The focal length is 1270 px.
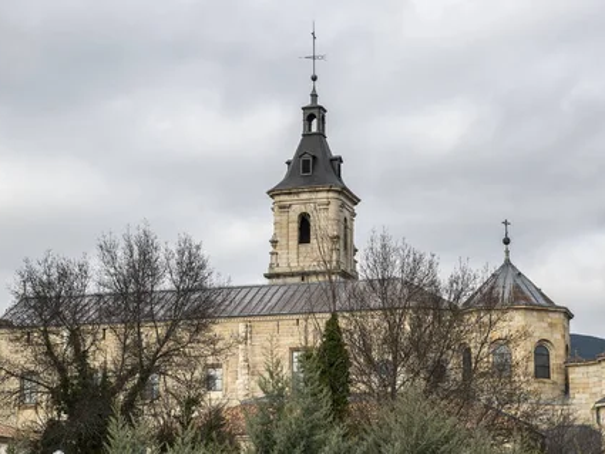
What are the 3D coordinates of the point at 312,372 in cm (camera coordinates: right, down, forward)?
(13, 183, 1603)

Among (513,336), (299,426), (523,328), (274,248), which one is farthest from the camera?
(274,248)

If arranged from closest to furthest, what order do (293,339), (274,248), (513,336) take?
(513,336) → (293,339) → (274,248)

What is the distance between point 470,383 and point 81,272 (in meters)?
23.5

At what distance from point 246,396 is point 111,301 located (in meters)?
9.71

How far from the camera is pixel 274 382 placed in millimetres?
15699

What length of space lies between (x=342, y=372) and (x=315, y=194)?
47.5 meters

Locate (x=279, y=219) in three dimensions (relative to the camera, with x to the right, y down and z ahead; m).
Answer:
(-1.43, -0.45, 79.95)

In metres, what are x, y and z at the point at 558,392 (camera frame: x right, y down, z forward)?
(11.51, 7.42, 56.96)

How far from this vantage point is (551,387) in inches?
2236

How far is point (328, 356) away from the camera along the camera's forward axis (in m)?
32.8

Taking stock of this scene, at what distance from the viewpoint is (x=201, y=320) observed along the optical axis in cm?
5232

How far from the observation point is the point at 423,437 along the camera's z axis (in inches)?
597

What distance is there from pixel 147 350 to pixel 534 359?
730 inches

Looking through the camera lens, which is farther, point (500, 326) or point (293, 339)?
point (293, 339)

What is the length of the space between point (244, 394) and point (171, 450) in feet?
158

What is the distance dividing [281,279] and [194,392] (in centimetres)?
3034

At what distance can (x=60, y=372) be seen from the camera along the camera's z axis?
43644 millimetres

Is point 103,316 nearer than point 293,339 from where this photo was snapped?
Yes

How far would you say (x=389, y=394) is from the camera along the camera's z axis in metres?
32.3

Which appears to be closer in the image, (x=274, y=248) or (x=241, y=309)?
(x=241, y=309)

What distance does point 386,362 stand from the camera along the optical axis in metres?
34.8

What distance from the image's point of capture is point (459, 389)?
110ft
